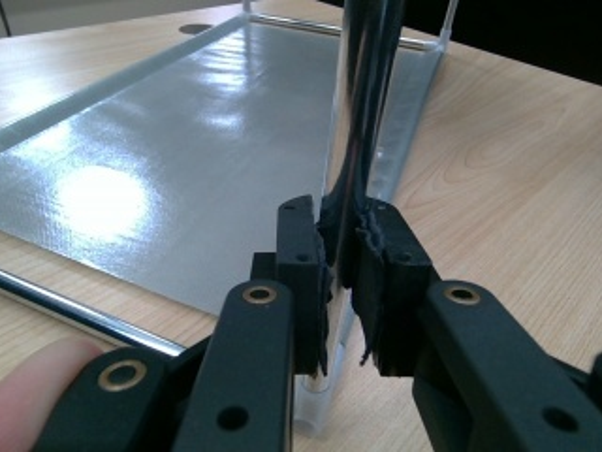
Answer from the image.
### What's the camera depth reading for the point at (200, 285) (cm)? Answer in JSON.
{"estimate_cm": 19.6}

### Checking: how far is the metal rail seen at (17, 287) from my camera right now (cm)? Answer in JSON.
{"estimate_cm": 18.7}

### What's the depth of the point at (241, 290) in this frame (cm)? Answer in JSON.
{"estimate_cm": 7.5}

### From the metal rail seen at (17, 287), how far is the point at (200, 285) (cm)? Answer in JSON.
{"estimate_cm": 8.4}

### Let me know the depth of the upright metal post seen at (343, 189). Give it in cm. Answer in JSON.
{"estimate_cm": 9.0}

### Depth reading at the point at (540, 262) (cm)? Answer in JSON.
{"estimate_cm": 22.4}

